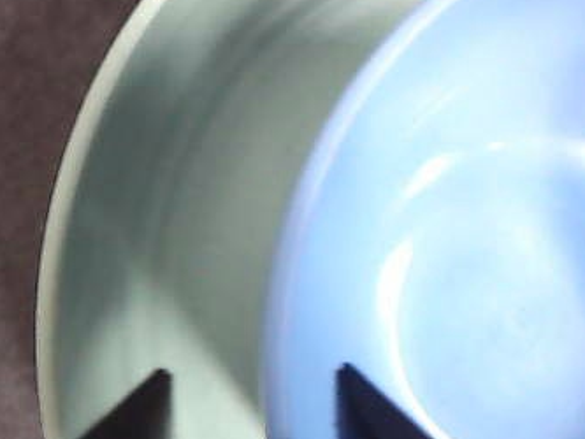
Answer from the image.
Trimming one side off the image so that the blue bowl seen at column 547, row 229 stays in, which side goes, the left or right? Left
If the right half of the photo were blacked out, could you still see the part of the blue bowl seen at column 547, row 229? No
